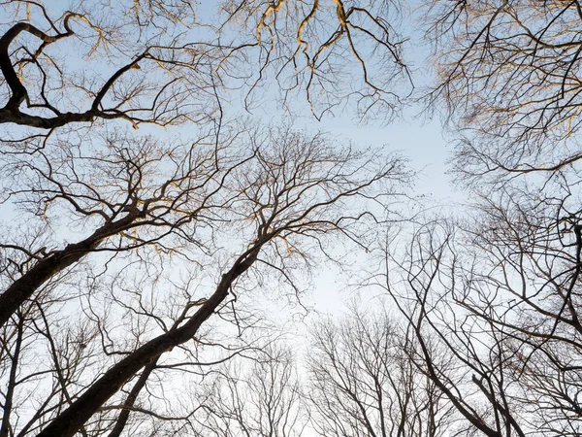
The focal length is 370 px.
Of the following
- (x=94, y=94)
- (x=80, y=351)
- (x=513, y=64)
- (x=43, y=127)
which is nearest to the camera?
(x=43, y=127)

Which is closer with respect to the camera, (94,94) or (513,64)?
(513,64)

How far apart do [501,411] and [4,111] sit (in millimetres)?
5786

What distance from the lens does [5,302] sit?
456 centimetres

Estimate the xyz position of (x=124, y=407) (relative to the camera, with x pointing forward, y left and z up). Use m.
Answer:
(4.81, 2.15, -2.44)

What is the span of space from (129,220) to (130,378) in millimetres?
2918

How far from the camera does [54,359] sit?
4.81m

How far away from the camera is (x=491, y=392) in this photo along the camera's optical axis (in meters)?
3.75

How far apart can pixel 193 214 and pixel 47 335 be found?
11.1ft

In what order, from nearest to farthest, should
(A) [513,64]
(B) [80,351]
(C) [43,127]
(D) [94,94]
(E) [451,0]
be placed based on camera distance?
(E) [451,0]
(C) [43,127]
(A) [513,64]
(D) [94,94]
(B) [80,351]

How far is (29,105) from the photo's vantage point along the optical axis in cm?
430

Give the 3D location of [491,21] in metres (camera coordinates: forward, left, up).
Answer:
(2.89, -1.55, 1.52)

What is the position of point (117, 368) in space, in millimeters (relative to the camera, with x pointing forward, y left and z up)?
(4332, 2017, -1746)

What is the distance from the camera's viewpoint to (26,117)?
13.5 ft

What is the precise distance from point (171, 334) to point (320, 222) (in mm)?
3416

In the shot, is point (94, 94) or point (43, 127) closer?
point (43, 127)

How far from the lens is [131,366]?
4.38 meters

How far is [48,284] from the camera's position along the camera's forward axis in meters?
8.09

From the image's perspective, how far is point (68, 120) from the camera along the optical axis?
181 inches

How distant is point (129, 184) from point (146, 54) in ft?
9.60

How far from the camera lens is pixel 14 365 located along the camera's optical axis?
253 inches

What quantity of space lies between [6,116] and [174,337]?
3.16 m

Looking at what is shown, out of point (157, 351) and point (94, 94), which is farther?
point (94, 94)
